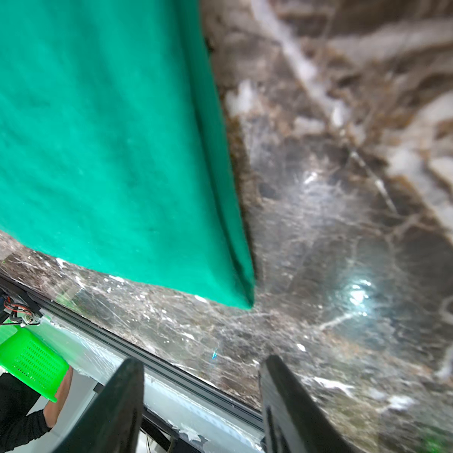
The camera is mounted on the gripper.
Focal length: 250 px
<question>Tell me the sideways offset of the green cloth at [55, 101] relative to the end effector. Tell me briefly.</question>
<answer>Approximately 47 millimeters left.</answer>
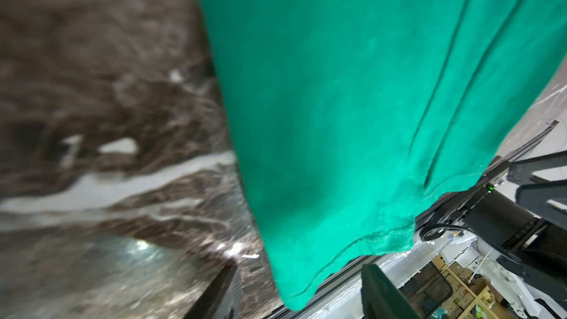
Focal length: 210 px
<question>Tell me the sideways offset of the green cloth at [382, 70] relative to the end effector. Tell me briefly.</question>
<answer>Approximately 26 millimeters right.</answer>
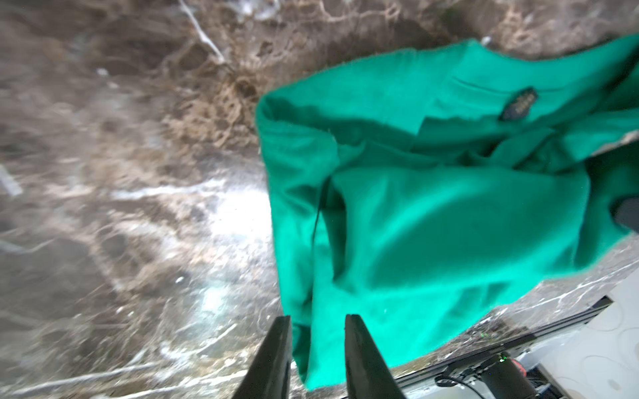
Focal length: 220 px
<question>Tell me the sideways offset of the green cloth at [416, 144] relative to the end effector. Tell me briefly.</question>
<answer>Approximately 52 millimeters right.</answer>
